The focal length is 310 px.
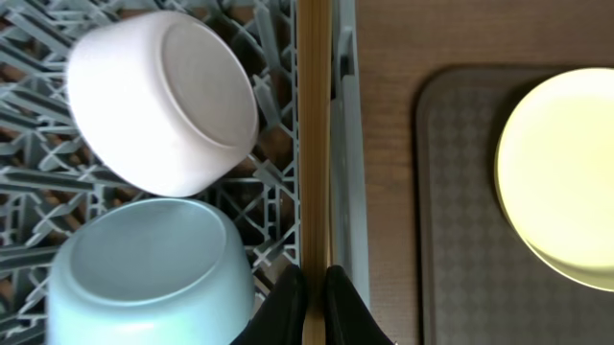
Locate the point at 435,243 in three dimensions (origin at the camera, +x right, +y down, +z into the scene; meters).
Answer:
(0.108, 0.061, 0.268)

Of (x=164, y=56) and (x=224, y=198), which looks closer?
(x=164, y=56)

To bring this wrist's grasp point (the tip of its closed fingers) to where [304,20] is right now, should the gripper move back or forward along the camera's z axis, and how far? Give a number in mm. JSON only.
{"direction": "back", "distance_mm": 26}

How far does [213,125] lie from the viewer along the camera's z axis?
0.18 meters

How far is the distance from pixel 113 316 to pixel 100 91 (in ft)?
0.36

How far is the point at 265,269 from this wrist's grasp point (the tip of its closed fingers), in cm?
17.4

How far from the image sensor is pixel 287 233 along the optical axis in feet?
0.83

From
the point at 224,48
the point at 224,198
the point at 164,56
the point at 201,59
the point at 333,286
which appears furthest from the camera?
the point at 224,198

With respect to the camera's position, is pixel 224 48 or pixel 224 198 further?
pixel 224 198

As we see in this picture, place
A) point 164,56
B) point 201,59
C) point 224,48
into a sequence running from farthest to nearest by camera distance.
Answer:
point 224,48, point 201,59, point 164,56

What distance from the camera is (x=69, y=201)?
0.26 metres

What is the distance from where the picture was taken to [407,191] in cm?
27.6

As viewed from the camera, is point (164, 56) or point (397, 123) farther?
point (397, 123)

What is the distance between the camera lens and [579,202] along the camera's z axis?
0.881 ft

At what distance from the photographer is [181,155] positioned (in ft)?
0.55

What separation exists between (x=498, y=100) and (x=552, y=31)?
0.300ft

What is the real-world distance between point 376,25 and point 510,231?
0.23m

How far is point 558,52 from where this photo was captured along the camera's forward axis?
293mm

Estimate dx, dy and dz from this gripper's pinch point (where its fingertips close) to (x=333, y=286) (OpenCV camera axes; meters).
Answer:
(0.007, -0.005, -0.018)

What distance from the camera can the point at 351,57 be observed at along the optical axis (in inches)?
7.48

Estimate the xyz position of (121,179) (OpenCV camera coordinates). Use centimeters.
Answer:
(-15.7, 0.6, 25.8)

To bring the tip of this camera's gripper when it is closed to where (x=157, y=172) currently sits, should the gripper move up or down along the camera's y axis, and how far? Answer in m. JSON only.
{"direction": "up", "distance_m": 0.034}

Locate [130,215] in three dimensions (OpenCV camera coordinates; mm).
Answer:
(-110, 26, 192)

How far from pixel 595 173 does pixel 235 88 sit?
12.32 inches

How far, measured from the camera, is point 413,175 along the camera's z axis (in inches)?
10.93

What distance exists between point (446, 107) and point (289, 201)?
166mm

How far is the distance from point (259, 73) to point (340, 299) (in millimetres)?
245
